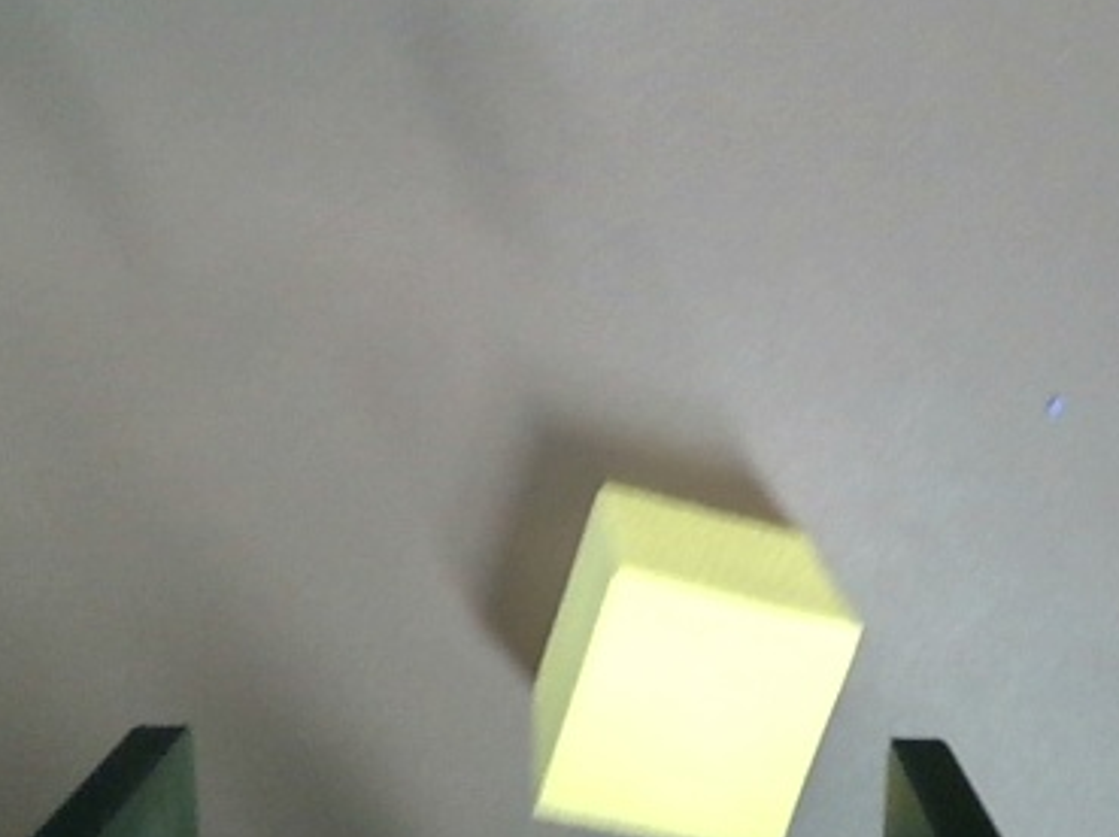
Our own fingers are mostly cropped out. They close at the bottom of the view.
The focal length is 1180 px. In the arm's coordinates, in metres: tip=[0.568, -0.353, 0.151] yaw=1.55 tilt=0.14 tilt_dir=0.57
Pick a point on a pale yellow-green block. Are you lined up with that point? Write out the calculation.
Pale yellow-green block: pixel (705, 629)
Where the gripper would land: (533, 468)
Gap right in the picture ≈ 0.037 m
Gap up in the picture ≈ -0.022 m
Picture right, in the arm's axes = (cos(yaw), sin(yaw)) = (cos(1.55), sin(1.55)) = (0.021, 1.000)
Picture up, in the arm's axes = (-sin(yaw), cos(yaw)) = (-1.000, 0.021)
Move = gap right * picture right + gap up * picture up = 0.037 * (0.021, 1.000) + (-0.022) * (-1.000, 0.021) = (0.023, 0.037) m
Goal = tip + move = (0.568, -0.353) + (0.023, 0.037) = (0.591, -0.316) m
Length of the move = sqrt(0.023^2 + 0.037^2) = 0.044 m
Lined up (within 0.02 m)? 0.044 >= 0.02, so no
